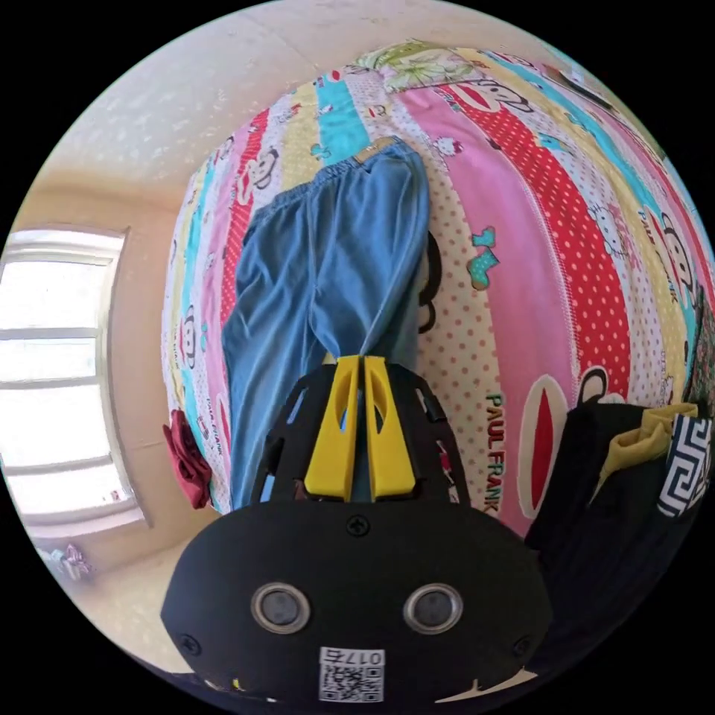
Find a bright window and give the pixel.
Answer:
(53,417)

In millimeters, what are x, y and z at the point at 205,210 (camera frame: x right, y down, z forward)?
(-553, -566, 505)

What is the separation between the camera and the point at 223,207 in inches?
17.55

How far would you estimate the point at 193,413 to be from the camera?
0.544 m

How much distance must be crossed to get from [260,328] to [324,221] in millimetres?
207

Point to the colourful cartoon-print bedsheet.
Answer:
(552, 297)

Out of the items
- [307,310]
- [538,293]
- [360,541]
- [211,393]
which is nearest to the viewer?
[360,541]

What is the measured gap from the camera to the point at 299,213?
0.942ft

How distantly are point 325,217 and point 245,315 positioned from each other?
216mm

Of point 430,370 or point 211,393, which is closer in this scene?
point 430,370

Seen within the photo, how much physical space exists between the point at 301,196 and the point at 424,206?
0.219 metres

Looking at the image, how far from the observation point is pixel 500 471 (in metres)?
0.209

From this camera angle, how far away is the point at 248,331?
1.133 feet

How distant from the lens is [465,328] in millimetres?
228

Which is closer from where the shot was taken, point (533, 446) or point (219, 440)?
point (533, 446)

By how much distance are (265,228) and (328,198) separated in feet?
0.406

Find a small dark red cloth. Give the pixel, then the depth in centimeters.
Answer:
(186, 465), 48.3 centimeters

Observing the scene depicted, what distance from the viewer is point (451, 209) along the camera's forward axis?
218mm

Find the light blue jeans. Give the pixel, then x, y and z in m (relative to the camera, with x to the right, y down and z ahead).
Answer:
(321,260), at (-0.052, -0.151, 0.273)

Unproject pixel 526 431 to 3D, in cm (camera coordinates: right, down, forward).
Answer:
(20.6, 8.0, 19.5)

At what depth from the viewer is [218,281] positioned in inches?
17.15
